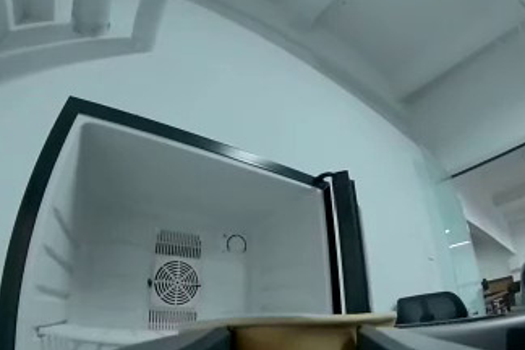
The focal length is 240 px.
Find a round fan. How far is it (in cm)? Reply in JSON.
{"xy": [175, 281], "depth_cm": 41.9}
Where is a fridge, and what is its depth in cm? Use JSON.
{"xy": [146, 229], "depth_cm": 41.8}
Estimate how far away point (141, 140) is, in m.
0.269
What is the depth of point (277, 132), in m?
0.985
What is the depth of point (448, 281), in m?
1.543
